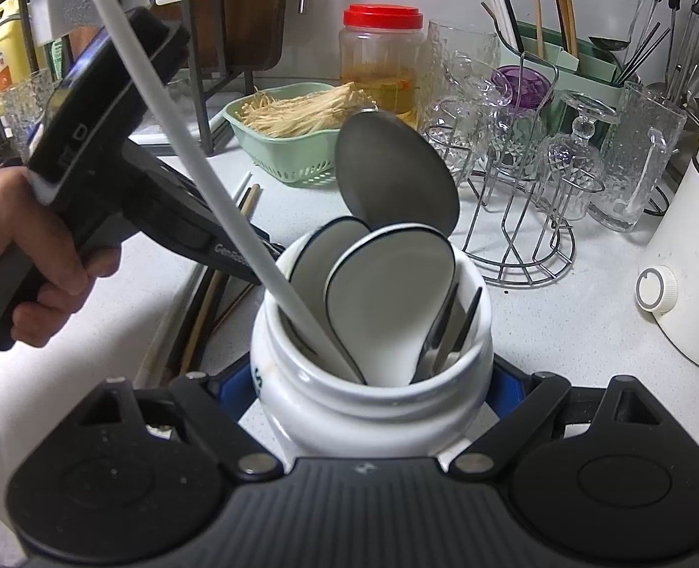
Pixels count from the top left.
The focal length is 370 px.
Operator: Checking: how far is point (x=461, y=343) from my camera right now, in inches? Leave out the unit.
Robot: 3.6
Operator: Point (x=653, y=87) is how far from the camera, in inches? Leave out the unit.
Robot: 12.2
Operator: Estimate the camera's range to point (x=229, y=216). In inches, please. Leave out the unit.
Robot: 2.9
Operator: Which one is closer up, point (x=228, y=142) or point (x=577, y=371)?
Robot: point (x=577, y=371)
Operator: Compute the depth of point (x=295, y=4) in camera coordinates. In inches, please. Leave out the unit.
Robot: 14.3
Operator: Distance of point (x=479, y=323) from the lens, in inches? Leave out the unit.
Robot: 3.6
